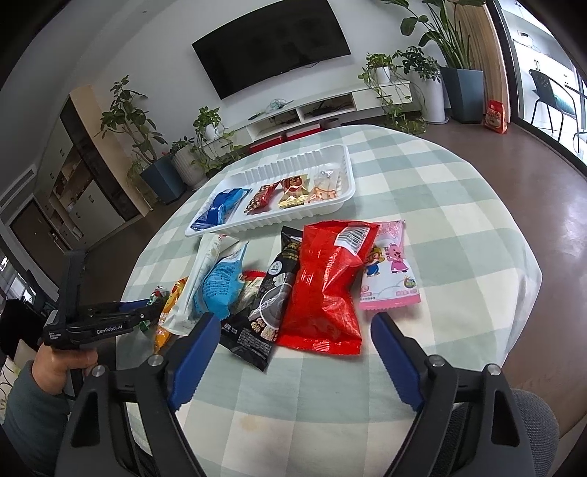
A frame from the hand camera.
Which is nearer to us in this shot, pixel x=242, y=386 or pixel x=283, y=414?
Pixel x=283, y=414.
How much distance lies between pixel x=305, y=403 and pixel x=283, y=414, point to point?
2.0 cm.
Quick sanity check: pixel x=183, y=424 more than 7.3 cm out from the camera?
Yes.
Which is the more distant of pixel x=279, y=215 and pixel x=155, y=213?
Pixel x=155, y=213.
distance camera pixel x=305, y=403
14.2 cm.
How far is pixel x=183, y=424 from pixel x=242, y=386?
8.2 cm.
